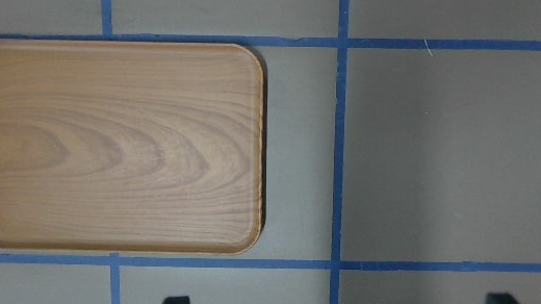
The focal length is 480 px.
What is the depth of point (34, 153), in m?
0.51
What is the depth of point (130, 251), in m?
0.53
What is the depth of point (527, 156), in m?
0.51
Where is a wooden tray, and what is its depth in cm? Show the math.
Pixel: (108, 145)
Edges: (111, 249), (115, 43)
Size in pixels = sqrt((115 - 111)^2 + (249 - 43)^2) = 206 px
Real size: about 22.3 cm
Depth = focal length * real size / size in pixels = 480 * 22.3 / 206 = 52.0 cm
